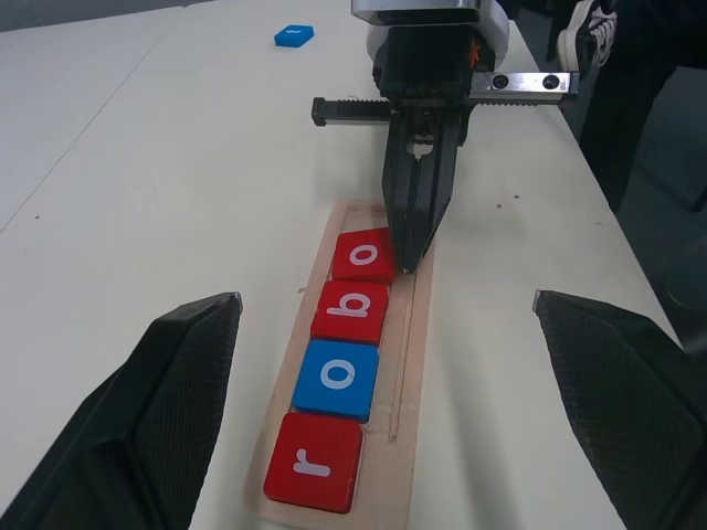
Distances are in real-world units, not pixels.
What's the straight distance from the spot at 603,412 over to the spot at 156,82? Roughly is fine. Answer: 0.47 m.
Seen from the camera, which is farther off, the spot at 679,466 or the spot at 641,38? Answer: The spot at 641,38.
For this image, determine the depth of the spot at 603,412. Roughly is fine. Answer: 0.08 m.
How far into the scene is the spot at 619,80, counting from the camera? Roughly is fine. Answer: 0.89 m.
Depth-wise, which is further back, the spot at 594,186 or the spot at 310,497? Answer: The spot at 594,186.
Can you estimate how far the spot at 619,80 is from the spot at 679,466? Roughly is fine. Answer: 1.05 m.
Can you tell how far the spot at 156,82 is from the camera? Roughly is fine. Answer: 0.43 m.
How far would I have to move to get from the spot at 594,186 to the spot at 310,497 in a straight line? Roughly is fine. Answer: 0.22 m.
